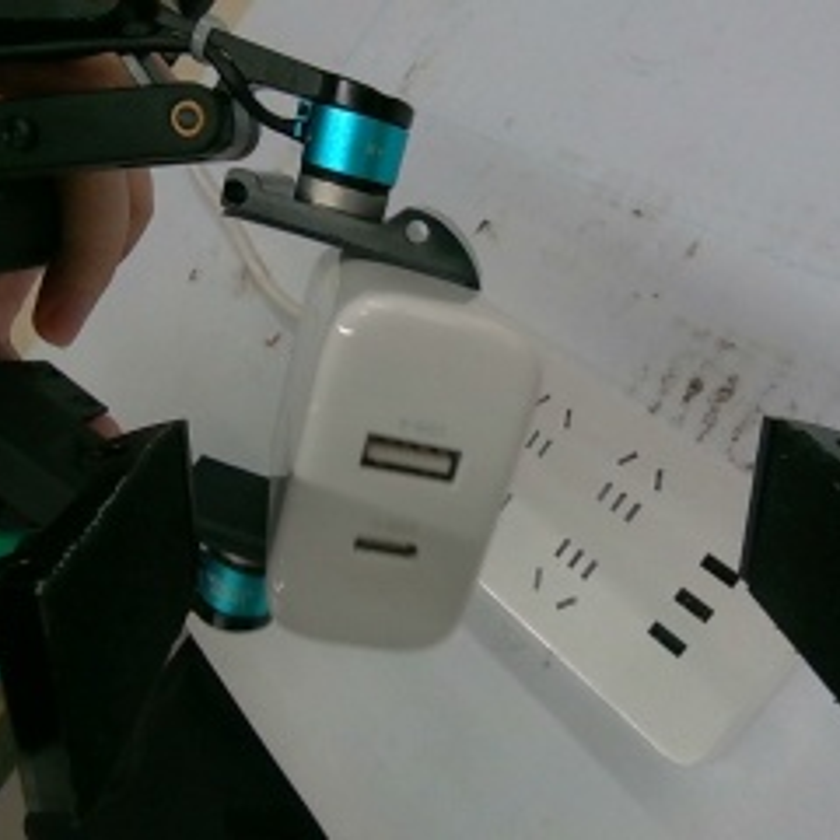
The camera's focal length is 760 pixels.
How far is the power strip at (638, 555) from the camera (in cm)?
25.7
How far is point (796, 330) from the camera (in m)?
0.281
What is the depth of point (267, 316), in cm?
44.0
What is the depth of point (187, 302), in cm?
48.4
